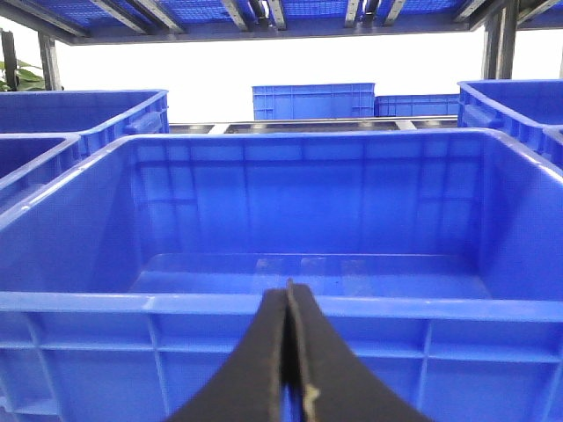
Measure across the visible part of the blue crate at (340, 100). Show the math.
Real span ≈ 42.2 cm
Opposite edges: (253, 103), (373, 100)
Apparent span = √((373 − 253)² + (103 − 100)²) = 120 px
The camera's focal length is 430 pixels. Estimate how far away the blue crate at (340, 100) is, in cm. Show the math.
Distance = focal length × real span / apparent span = 430 × 42.2 / 120 = 151.2 cm
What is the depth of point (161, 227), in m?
0.56
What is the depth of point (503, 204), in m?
0.44
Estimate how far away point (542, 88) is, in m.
0.77
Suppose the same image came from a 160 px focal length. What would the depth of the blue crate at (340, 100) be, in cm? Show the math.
Distance = focal length × real span / apparent span = 160 × 42.2 / 120 = 56.3 cm
